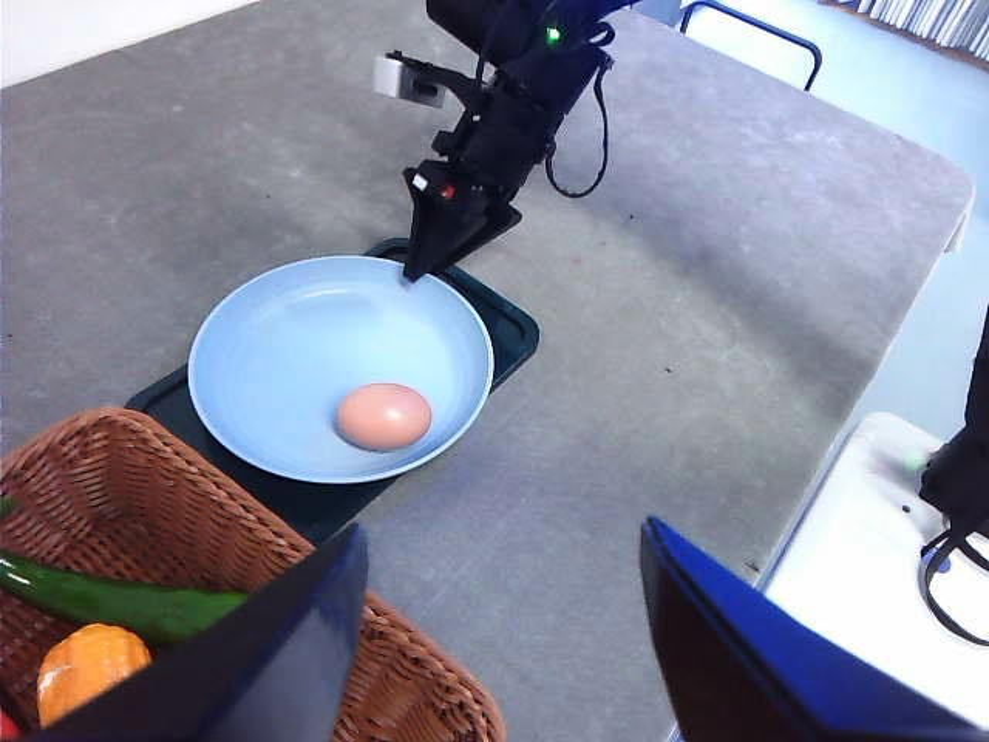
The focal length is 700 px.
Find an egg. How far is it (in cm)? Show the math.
Pixel: (382, 416)
Edges: (336, 417), (430, 417)
Size in the image = 430 − 336 = 94 px
Physical size ≈ 6.2 cm
Depth = focal length × physical size ÷ size in the image = 700 × 6.2 ÷ 94 = 46.2 cm
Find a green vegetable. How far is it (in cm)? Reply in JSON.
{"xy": [159, 614], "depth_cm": 35.2}
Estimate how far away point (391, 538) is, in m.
0.438
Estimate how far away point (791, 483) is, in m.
0.507
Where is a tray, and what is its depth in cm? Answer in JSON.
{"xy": [317, 510], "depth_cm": 44.1}
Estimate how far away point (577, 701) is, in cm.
39.3
